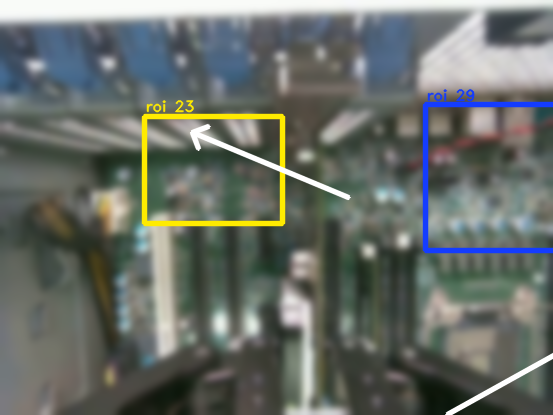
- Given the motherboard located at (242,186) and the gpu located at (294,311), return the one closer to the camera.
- The gpu
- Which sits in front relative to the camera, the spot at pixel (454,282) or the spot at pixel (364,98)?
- The spot at pixel (364,98)
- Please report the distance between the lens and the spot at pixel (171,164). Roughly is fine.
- Roughly 21 cm
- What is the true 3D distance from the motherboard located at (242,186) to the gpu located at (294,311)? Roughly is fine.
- Roughly 10 cm
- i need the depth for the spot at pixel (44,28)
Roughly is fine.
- Roughly 8 cm
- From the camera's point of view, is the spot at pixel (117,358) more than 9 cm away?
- Yes
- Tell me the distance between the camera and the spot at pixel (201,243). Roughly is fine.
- Roughly 20 cm
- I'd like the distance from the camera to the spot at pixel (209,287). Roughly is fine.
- Roughly 21 cm
